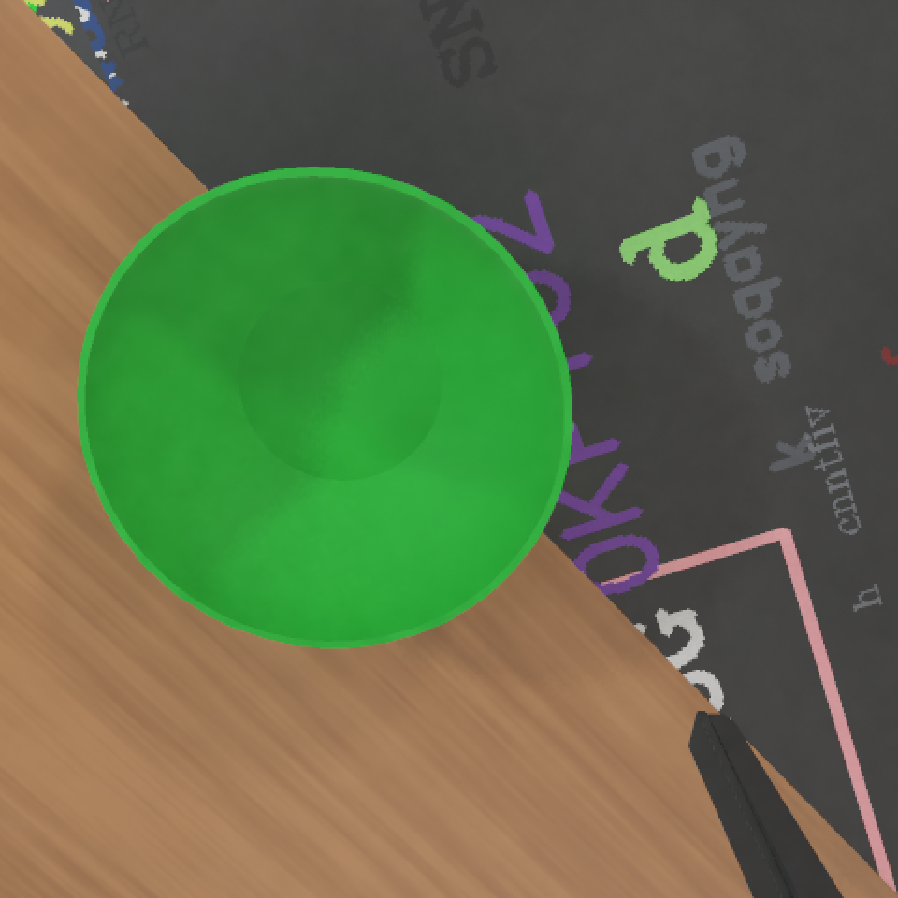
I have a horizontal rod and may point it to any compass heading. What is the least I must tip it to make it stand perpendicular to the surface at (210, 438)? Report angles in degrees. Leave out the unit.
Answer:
46
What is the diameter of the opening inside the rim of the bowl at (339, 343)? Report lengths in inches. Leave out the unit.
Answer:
3.5
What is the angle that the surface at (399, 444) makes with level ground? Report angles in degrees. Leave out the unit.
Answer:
0
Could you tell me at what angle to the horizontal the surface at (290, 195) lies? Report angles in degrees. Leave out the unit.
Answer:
63
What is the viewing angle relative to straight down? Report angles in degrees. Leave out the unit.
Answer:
18
